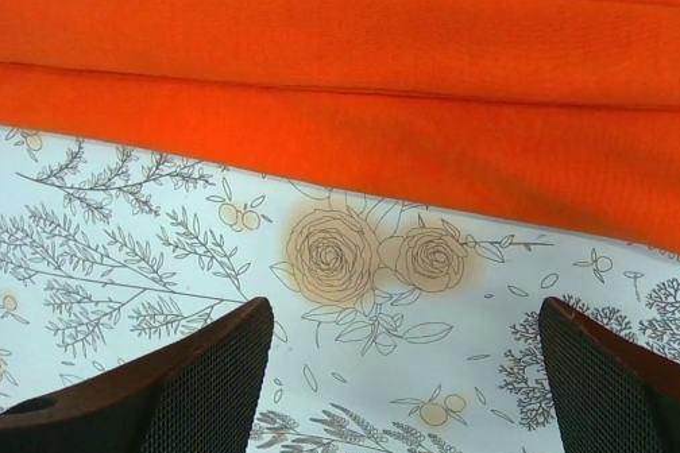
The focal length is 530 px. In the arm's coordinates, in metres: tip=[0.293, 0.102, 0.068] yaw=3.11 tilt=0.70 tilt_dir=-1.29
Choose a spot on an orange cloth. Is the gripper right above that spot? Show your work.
Orange cloth: pixel (614, 74)
Spot straight below the gripper: (444, 261)
Offset right in the image ≈ 0.056 m
Offset up in the image ≈ 0.067 m
Image right, in the arm's axes = (cos(yaw), sin(yaw)) = (cos(3.11), sin(3.11)) = (-1.000, 0.032)
Image up, in the arm's axes = (-sin(yaw), cos(yaw)) = (-0.032, -1.000)
Move = offset right · image right + offset up · image up = 0.056 · (-1.000, 0.032) + 0.067 · (-0.032, -1.000) = (-0.058, -0.065) m
Goal = tip + move = (0.293, 0.102) + (-0.058, -0.065) = (0.235, 0.037) m
Distance to move = √((-0.058)² + (-0.065)²) = 0.087 m
Lined up (within 0.02 m)? 0.087 ≥ 0.02, so no
